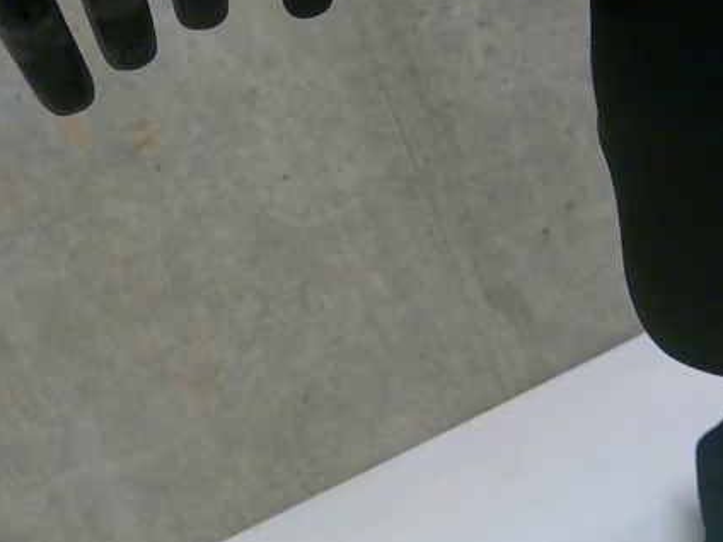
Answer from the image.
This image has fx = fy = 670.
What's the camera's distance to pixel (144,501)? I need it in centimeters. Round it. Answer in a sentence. In camera coordinates, pixel (144,501) has a depth of 67 cm.
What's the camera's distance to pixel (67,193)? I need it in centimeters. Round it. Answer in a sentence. In camera coordinates, pixel (67,193) has a depth of 62 cm.
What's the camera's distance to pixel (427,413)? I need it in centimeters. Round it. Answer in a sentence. In camera coordinates, pixel (427,413) has a depth of 73 cm.
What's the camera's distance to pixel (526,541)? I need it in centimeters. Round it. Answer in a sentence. In camera coordinates, pixel (526,541) has a depth of 55 cm.
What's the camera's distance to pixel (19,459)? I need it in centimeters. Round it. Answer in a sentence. In camera coordinates, pixel (19,459) has a depth of 64 cm.
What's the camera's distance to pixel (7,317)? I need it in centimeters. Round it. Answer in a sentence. In camera coordinates, pixel (7,317) has a depth of 62 cm.
